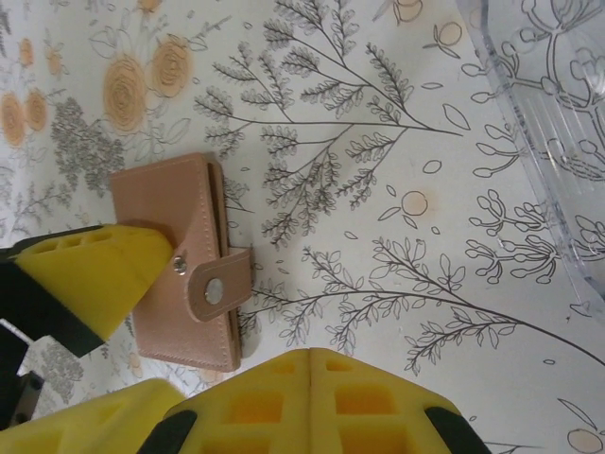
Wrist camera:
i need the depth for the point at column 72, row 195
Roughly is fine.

around 25 cm

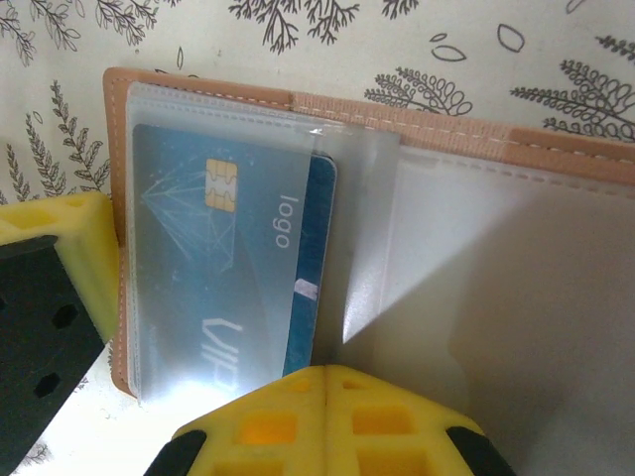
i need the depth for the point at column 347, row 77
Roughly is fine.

around 8 cm

